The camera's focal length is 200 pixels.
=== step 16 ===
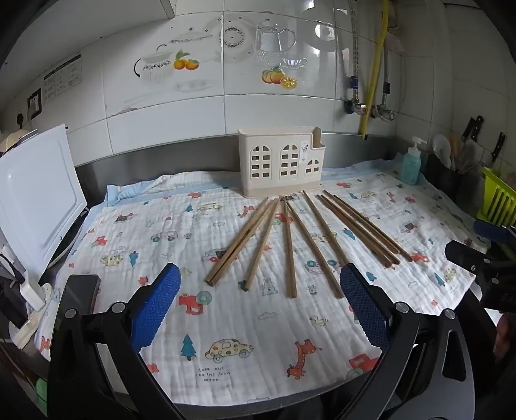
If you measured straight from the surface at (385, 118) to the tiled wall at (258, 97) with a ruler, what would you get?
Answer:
42.3 centimetres
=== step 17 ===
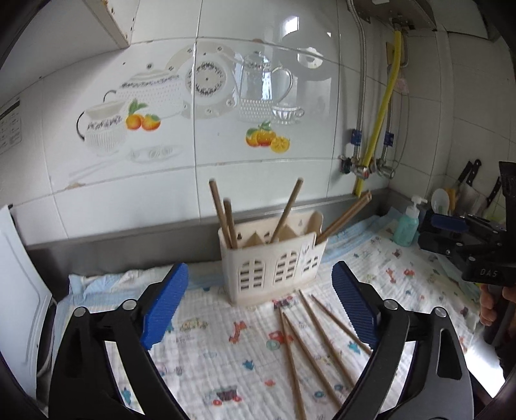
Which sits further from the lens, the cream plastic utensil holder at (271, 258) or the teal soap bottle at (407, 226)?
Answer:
the teal soap bottle
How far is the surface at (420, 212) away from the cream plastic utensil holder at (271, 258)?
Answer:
54.4 centimetres
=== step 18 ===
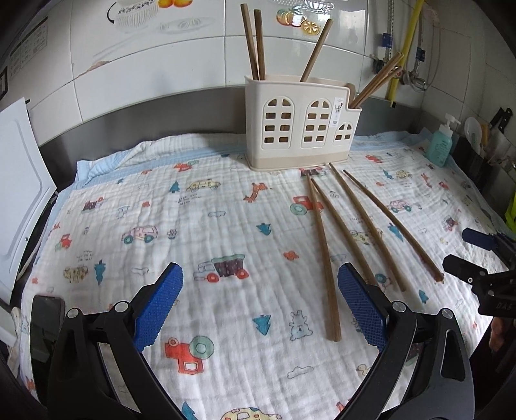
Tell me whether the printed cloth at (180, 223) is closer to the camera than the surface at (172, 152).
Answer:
yes
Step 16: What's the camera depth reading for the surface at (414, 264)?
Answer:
25.2 centimetres
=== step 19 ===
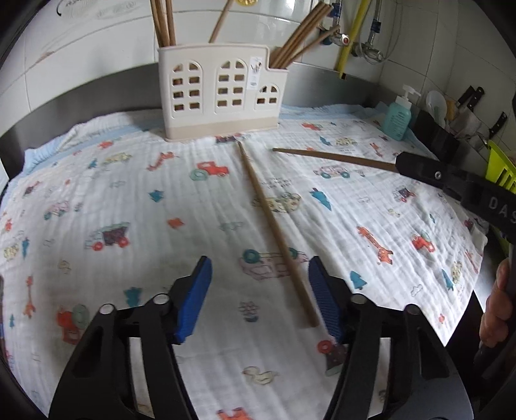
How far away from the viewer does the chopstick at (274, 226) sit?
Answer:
17.6 centimetres
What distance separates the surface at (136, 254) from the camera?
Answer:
14.0 centimetres
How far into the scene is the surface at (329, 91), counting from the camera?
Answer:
43.7 centimetres
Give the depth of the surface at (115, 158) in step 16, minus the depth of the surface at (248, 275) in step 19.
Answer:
27.4 centimetres
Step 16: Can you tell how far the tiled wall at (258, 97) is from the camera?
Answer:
46.4 centimetres
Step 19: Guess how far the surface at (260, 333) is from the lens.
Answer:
11.5 centimetres
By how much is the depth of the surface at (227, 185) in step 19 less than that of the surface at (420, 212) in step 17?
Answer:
28.3 centimetres
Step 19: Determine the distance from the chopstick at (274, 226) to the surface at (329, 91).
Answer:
44.9 centimetres
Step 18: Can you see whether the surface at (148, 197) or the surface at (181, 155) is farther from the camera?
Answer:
the surface at (181, 155)
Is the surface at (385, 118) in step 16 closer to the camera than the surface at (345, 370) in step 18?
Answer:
no
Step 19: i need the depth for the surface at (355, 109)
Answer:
49.1 centimetres
